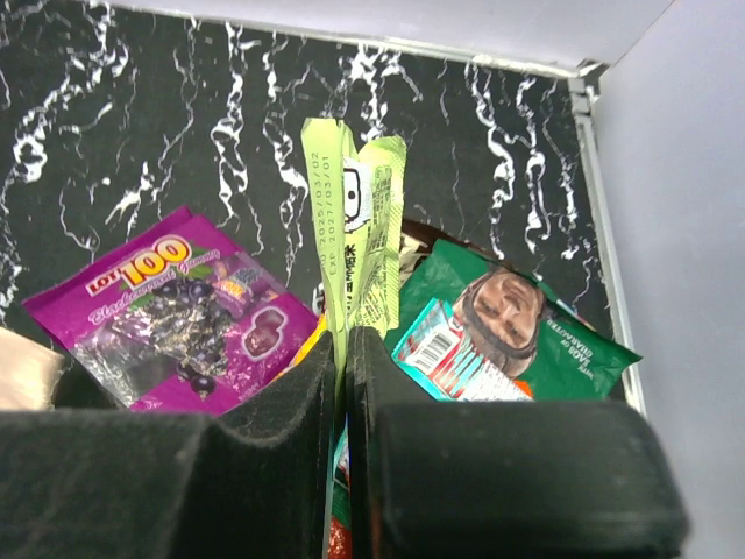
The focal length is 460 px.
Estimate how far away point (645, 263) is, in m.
0.478
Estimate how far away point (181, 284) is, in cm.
29.8
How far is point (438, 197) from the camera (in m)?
0.452
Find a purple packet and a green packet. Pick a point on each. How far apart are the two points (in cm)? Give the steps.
Purple packet: pixel (175, 319), depth ≈ 28.5 cm
Green packet: pixel (484, 332), depth ≈ 33.9 cm
Difference across the image ≈ 20.7 cm
Depth difference = 33.9 - 28.5 = 5.4 cm
Total distance = √(difference across the image² + depth difference²) = √(20.7² + 5.4²) = 21.4 cm
